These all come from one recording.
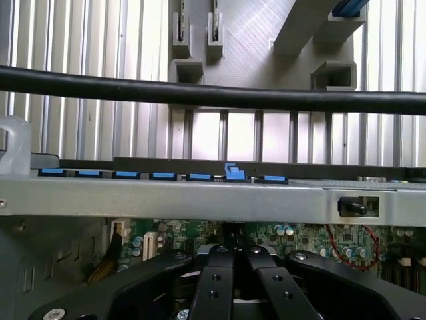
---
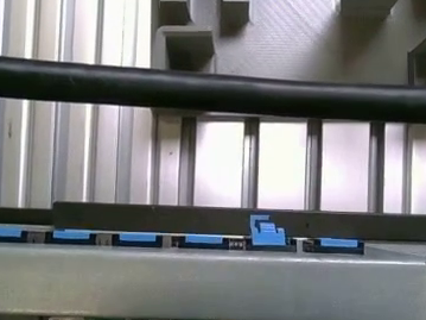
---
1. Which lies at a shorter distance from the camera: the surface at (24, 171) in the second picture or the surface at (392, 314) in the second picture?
surface at (392, 314) in the second picture
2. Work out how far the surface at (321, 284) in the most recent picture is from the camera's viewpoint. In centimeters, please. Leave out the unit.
11.4
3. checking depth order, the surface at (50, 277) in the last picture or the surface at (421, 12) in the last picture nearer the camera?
surface at (50, 277) in the last picture
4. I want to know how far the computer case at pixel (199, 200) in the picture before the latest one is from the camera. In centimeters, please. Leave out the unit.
12.0
